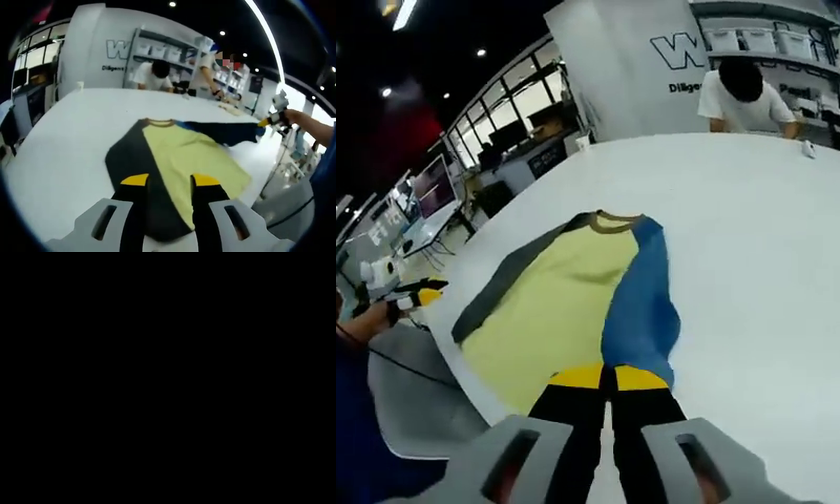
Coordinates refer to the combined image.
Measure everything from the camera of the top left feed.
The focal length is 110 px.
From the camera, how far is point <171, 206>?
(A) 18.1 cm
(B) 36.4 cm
A
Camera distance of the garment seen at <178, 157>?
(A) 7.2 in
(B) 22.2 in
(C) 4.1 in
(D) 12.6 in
D
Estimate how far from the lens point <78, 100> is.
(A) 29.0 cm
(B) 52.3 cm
B
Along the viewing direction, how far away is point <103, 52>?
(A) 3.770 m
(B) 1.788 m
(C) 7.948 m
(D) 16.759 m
B
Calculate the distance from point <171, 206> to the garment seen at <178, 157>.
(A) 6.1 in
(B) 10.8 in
A
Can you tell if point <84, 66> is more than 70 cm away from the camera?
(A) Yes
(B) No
A
